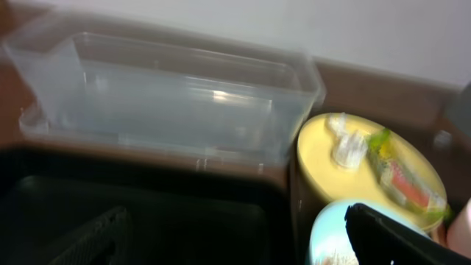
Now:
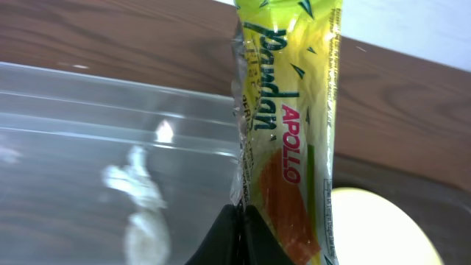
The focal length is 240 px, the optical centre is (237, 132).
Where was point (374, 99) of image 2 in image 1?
[350, 87]
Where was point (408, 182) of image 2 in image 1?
[388, 126]
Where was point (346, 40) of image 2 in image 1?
[323, 60]
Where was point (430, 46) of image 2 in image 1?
[381, 59]
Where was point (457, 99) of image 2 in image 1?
[413, 90]
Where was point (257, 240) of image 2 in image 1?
on the gripper
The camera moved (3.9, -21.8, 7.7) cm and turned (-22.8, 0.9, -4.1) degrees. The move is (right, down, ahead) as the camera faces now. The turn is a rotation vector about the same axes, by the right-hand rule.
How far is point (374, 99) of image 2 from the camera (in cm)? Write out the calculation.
Match in image 1: (350, 87)
Lens distortion: small
Corrected for the turn = (350, 87) rotated by (22.8, -0.9, 4.1) degrees = (371, -15)
Parallax in y = -15 - 99 = -114 px
Pixels from centre = -15 - 132 = -147 px
Depth = (focal length · move down - pixels from centre · move ahead) / parallax = (240 · (-21.8) - (-147) · 7.7) / (-114) = (-5232 - (-1131.9)) / (-114) = -4100.1 / (-114) = 36.0 cm
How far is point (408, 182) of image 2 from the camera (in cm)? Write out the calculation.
Match in image 1: (388, 126)
Lens distortion: small
Corrected for the turn = (388, 126) rotated by (22.8, -0.9, 4.1) degrees = (399, 37)
Parallax in y = 37 - 182 = -145 px
Pixels from centre = 37 - 132 = -95 px
Depth = (focal length · move down - pixels from centre · move ahead) / parallax = (240 · (-21.8) - (-95) · 7.7) / (-145) = (-5232 - (-731.5)) / (-145) = -4500.5 / (-145) = 31.0 cm
